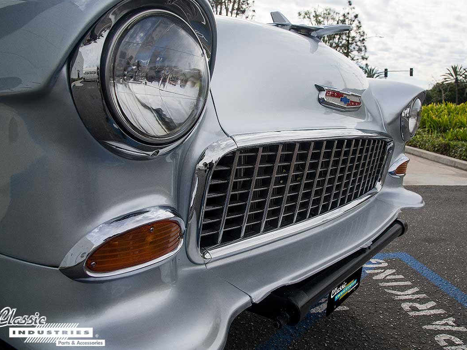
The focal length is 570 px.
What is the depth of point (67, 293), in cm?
85.8
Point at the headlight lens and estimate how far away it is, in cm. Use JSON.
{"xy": [156, 76], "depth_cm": 87.6}
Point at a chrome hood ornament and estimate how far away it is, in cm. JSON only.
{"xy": [307, 28], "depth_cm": 146.1}
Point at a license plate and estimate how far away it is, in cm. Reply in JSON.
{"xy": [343, 291], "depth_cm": 141.2}
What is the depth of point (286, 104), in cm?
117.5
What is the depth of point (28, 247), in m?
0.85
